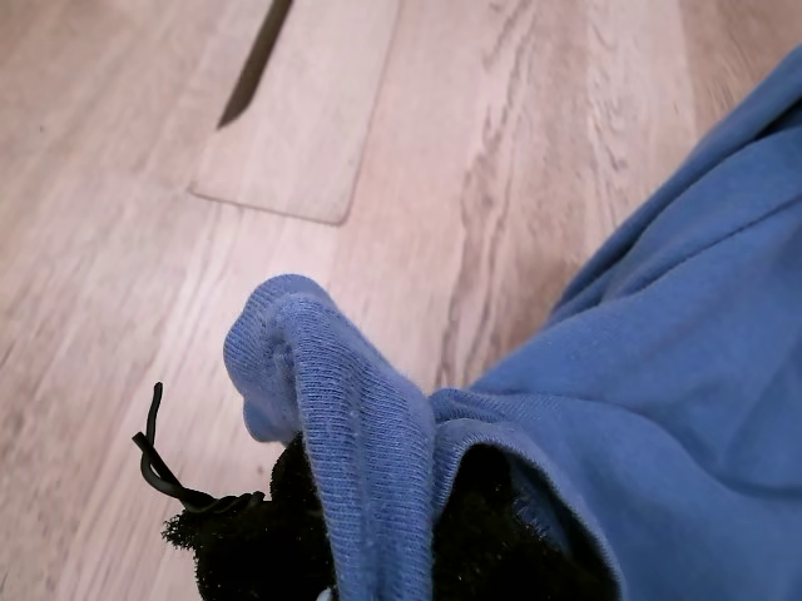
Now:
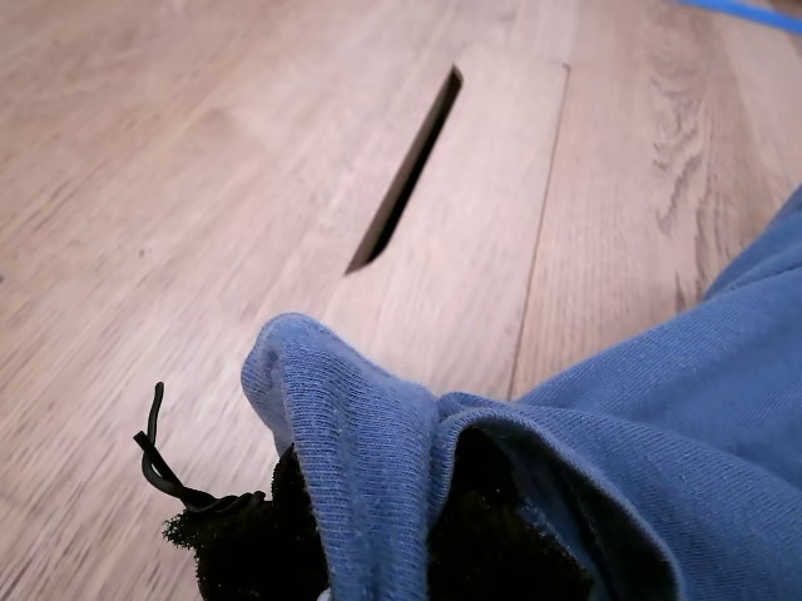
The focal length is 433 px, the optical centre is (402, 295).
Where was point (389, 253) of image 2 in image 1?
[253, 107]
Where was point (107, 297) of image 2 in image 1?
[21, 166]
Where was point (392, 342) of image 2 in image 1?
[258, 178]
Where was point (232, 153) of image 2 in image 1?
[104, 29]
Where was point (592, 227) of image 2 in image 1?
[427, 70]
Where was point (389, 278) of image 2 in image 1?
[253, 129]
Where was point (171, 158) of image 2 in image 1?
[49, 41]
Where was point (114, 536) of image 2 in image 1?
[68, 320]
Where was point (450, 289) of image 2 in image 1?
[305, 133]
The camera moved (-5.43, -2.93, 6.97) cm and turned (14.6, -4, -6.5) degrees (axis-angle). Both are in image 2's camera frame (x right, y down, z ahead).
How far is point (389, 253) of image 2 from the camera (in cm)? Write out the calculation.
Same point in image 1: (253, 107)
Lens distortion: small
Without the rotation = (253, 107) rotated by (-14.6, 4, 6.5) degrees = (310, 217)
Parallax in x = 310 - 389 = -79 px
Pixels from centre = 310 - 402 = -92 px
Depth = (focal length * move right - pixels from centre * move ahead) / parallax = (433 * (-5.43) - (-92) * 6.97) / (-79) = (-2351.19 - (-641.24)) / (-79) = -1709.95 / (-79) = 21.6 cm
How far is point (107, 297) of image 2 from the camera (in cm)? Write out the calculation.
Same point in image 1: (21, 166)
Lens distortion: small
Without the rotation = (21, 166) rotated by (-14.6, 4, 6.5) degrees = (98, 248)
Parallax in y = 248 - 297 = -49 px
Pixels from centre = 248 - 295 = -47 px
Depth = (focal length * move down - pixels from centre * move ahead) / parallax = (433 * (-2.93) - (-47) * 6.97) / (-49) = (-1268.69 - (-327.59)) / (-49) = -941.1 / (-49) = 19.2 cm
